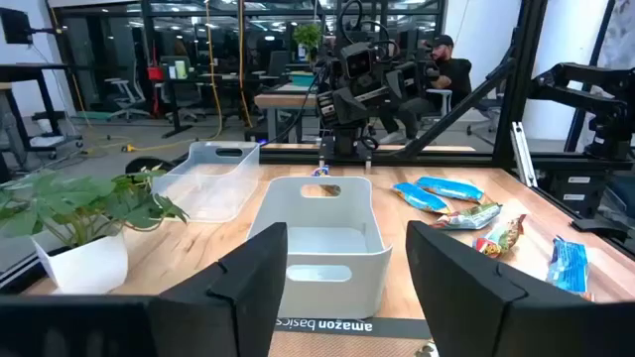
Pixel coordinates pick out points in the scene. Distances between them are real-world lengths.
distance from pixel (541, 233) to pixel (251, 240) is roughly 510 millimeters
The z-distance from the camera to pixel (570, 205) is 737 millimeters.
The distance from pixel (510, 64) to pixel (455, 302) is 732 millimeters.
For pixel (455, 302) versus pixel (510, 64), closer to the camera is pixel (455, 302).
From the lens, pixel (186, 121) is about 4437 millimeters away.
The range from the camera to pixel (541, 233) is 464 millimeters.
